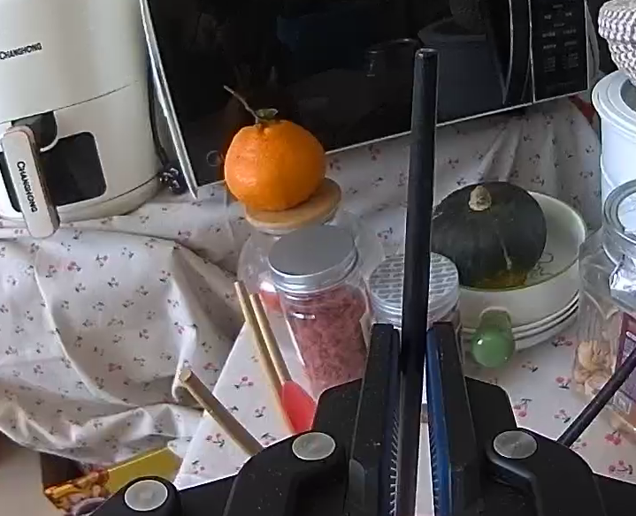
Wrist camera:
Prompt: Depth to the surface at x=84, y=390, please. [centimeters]
Response: roughly 61.3 cm

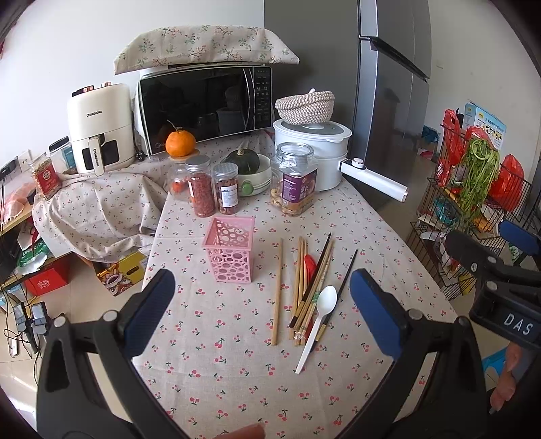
Prompt: Depth to the surface at x=327, y=213, please. [centimeters]
Response: roughly 52.6 cm

